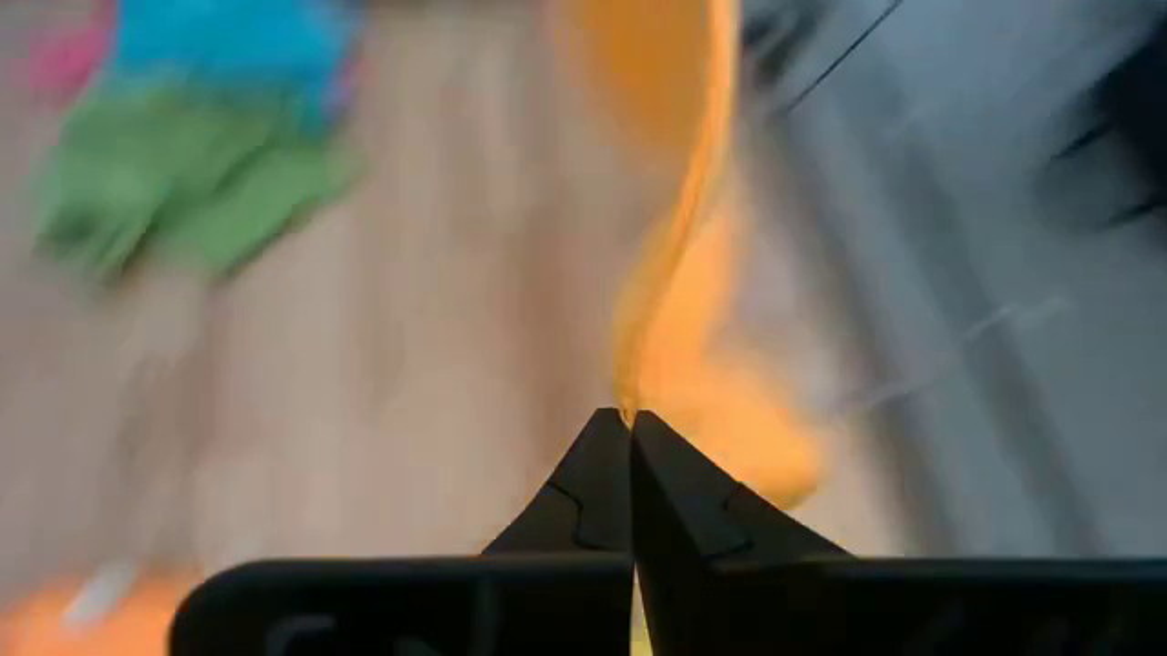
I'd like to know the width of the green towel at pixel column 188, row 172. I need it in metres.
0.130
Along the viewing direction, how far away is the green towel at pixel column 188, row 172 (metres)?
0.461
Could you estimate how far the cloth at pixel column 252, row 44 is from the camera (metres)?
0.501
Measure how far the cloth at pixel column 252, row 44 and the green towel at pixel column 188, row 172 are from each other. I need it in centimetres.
12.9
